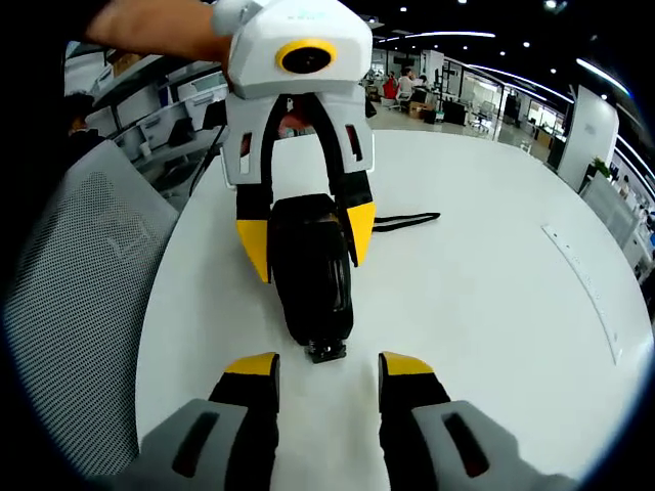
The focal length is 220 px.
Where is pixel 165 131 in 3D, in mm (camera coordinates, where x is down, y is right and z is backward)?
(-733, -996, -857)

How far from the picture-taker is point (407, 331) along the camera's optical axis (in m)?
0.150

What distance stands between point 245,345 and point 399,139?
20.17 inches

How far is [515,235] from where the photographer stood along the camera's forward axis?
0.217 meters

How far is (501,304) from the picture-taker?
0.509 ft

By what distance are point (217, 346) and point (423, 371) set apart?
0.490 ft

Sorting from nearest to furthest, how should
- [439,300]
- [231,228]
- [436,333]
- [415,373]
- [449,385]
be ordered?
[415,373]
[449,385]
[436,333]
[439,300]
[231,228]

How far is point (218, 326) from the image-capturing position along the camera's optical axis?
6.19 inches

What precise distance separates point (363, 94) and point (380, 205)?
0.520ft

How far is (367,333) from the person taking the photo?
15.2 centimetres

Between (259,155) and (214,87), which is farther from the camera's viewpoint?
(214,87)

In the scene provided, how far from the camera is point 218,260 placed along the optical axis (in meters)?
0.208

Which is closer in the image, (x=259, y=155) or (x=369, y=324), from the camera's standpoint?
(x=259, y=155)

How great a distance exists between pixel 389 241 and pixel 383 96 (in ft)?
16.913

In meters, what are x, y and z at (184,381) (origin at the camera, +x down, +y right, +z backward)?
(0.102, -0.117, -0.121)

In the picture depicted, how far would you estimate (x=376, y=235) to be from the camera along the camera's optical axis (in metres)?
0.223

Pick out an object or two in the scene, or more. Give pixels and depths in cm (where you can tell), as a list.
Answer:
- tape measure (312,268): 11.0 cm
- thin black cord (404,219)

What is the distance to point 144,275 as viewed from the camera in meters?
0.196
